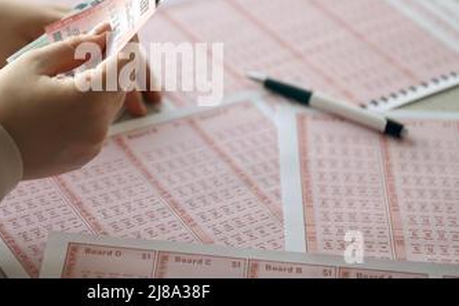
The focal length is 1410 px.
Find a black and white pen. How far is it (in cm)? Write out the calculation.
Position in the image: (332, 105)
Opposite edges: (247, 75), (405, 133)
Apparent span = √((405 − 247)² + (133 − 75)²) = 168 px
Physical span ≈ 12.5 cm
Distance from the camera = focal length × physical span / apparent span = 1410 × 12.5 / 168 = 104.9 cm
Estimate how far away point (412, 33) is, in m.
1.139
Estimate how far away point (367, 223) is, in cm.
95.6
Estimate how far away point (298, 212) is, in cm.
96.2
